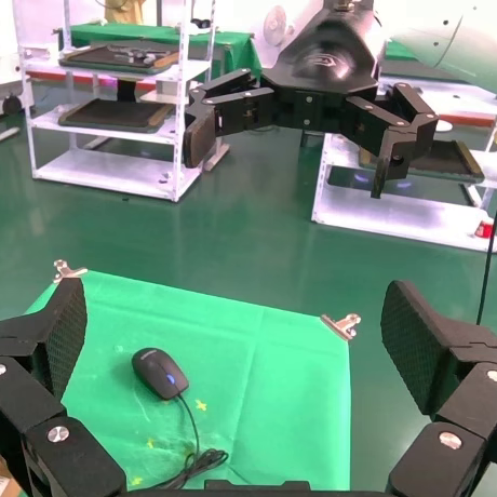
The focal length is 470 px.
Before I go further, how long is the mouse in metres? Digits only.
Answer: 0.091
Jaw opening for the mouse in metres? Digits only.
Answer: 0.053
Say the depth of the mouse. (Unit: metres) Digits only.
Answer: 0.694
